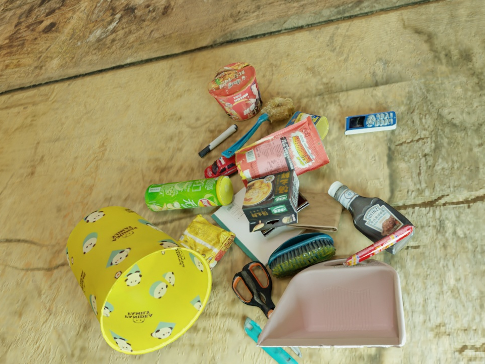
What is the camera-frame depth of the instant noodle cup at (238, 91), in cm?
127.5
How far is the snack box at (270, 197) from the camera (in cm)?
101.3
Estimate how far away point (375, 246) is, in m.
0.869
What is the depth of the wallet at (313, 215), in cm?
101.3
